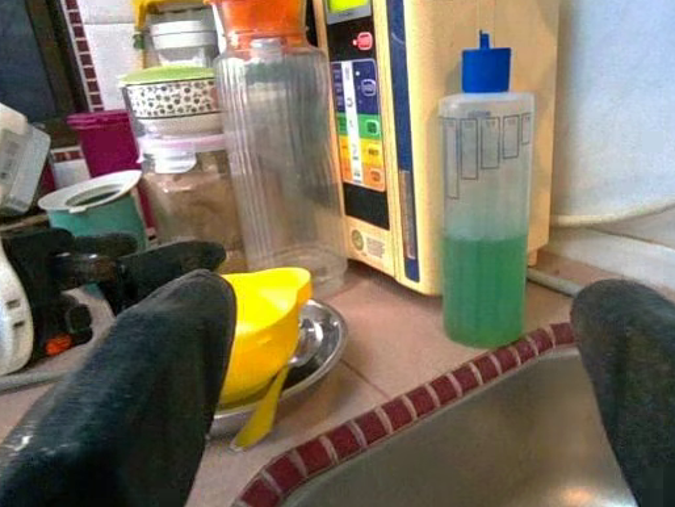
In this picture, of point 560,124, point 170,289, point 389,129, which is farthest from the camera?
point 560,124

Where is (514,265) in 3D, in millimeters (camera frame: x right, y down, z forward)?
(118, 8, 345)

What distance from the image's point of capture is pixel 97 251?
27.6cm

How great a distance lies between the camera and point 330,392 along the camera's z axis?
336 mm

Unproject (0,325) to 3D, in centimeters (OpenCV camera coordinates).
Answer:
(-13.8, 3.0, 22.4)

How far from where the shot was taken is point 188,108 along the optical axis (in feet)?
1.536

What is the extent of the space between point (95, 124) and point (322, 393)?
0.537 meters

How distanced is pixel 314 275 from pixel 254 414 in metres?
0.191

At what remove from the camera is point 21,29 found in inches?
32.87

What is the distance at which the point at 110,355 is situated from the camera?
0.068m

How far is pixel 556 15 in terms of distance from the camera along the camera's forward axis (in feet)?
1.335

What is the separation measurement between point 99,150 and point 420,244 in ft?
1.658

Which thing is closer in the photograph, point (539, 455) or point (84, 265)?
point (84, 265)

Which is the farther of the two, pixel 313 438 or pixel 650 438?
pixel 313 438

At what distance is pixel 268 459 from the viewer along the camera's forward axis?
0.286 meters

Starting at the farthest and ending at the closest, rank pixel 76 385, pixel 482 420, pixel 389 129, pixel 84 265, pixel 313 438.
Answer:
pixel 389 129 > pixel 482 420 > pixel 313 438 > pixel 84 265 > pixel 76 385

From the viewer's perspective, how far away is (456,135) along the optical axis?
12.80 inches

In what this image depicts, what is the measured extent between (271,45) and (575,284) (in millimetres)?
306

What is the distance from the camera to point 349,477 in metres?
0.294

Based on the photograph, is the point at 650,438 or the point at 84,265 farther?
the point at 84,265

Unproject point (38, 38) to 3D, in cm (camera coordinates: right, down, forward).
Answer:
(-44.9, -32.3, 83.3)

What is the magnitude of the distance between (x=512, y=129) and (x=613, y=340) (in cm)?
25.6

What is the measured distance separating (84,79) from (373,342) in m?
0.702
